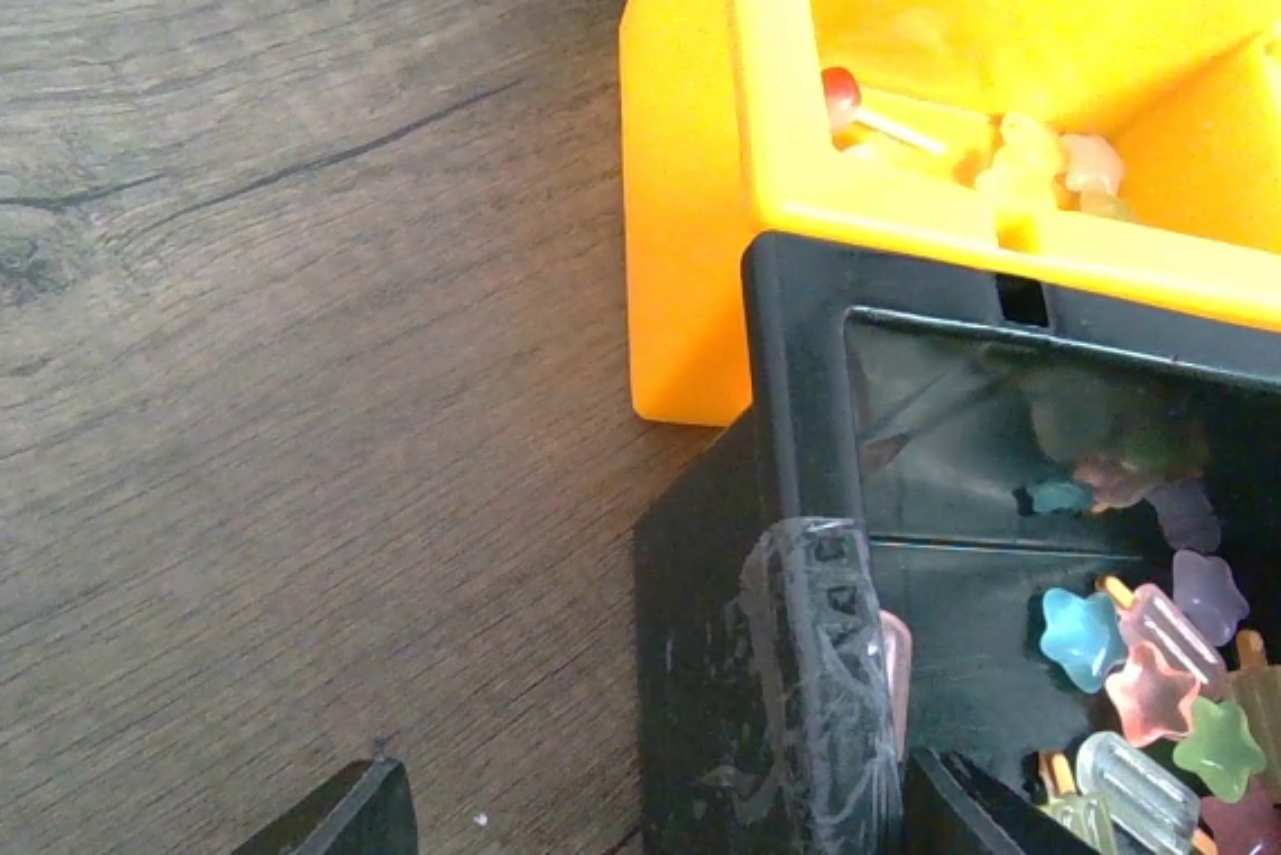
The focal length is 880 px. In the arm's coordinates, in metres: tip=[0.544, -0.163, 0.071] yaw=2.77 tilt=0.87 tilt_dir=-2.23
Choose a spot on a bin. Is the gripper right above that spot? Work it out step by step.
Bin: pixel (1149, 43)
Going straight down, the gripper lands at: (552, 822)
Gap right in the picture ≈ 0.128 m
Gap up in the picture ≈ 0.170 m
Picture right, in the arm's axes = (cos(yaw), sin(yaw)) = (cos(2.77), sin(2.77)) = (-0.932, 0.363)
Picture up, in the arm's axes = (-sin(yaw), cos(yaw)) = (-0.363, -0.932)
Move = gap right * picture right + gap up * picture up = 0.128 * (-0.932, 0.363) + 0.170 * (-0.363, -0.932) = (-0.181, -0.112) m
Goal = tip + move = (0.544, -0.163) + (-0.181, -0.112) = (0.363, -0.275) m
Distance to move = sqrt((-0.181)^2 + (-0.112)^2) = 0.213 m
Lined up (within 0.02 m)? 0.213 >= 0.02, so no
